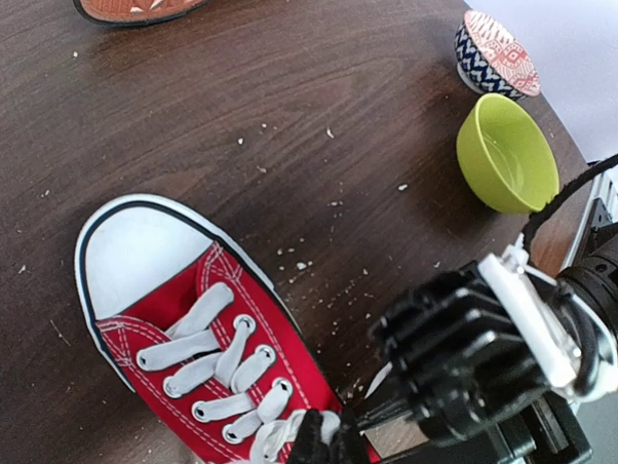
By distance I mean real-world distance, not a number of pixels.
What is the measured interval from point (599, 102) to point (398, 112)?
1.330 feet

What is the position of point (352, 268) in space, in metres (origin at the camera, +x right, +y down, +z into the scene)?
(0.028, 0.024, 0.222)

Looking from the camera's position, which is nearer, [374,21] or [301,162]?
[301,162]

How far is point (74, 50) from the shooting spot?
0.197 metres

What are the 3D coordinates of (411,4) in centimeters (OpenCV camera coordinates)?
(12.2, -28.2, 35.2)

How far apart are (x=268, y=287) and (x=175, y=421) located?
81 millimetres

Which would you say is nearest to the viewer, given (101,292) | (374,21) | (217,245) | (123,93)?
(101,292)

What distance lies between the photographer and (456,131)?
30.1 centimetres

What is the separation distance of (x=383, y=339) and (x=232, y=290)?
9.6cm

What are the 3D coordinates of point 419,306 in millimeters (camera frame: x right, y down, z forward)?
(23, 15, 68)

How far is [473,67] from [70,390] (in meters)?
0.409

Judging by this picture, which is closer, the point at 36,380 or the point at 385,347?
the point at 385,347

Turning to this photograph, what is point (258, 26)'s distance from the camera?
258mm

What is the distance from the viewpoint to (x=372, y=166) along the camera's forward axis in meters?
0.252

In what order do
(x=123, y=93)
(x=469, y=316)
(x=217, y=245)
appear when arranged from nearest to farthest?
1. (x=469, y=316)
2. (x=217, y=245)
3. (x=123, y=93)

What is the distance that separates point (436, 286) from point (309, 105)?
0.692 ft

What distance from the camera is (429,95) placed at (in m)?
0.303

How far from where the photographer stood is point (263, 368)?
138 mm

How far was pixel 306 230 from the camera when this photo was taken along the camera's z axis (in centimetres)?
21.9

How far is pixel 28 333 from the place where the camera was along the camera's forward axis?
14.5 cm

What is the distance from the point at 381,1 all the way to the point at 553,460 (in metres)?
0.427

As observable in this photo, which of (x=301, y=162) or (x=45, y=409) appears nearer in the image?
(x=45, y=409)

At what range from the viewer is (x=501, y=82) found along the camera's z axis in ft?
0.904
